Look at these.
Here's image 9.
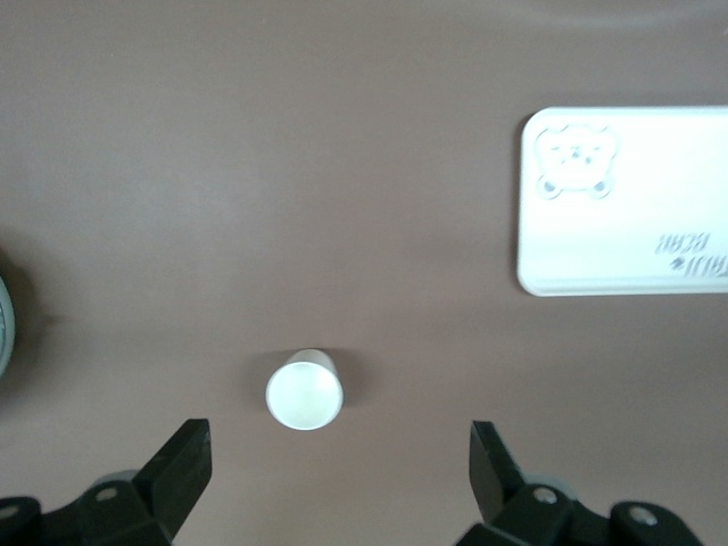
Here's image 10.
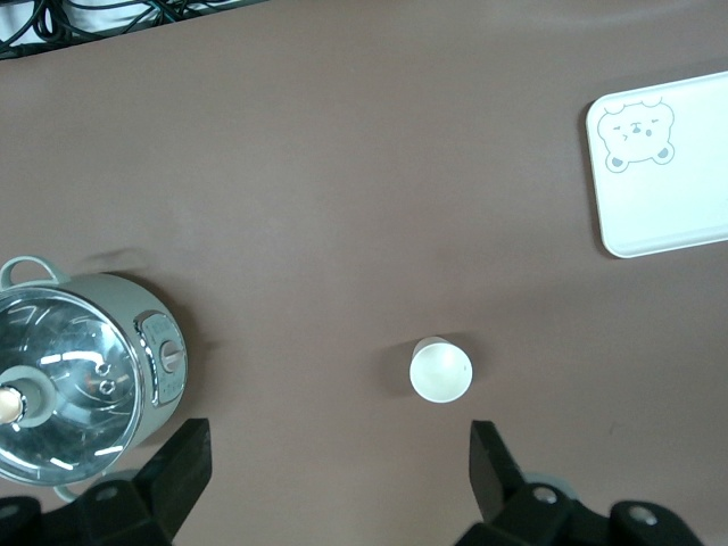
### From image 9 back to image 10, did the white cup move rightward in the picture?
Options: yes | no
yes

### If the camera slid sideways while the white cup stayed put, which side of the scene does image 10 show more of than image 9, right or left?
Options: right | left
left

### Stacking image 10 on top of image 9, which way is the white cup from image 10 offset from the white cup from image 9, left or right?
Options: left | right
right

